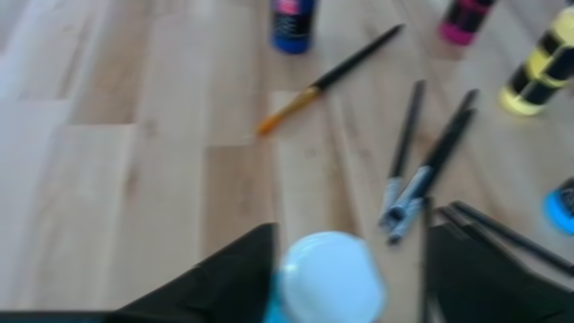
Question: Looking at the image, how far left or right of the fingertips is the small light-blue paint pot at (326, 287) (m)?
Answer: Left: 0.009 meters.

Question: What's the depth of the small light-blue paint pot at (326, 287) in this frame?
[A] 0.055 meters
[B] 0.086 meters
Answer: B

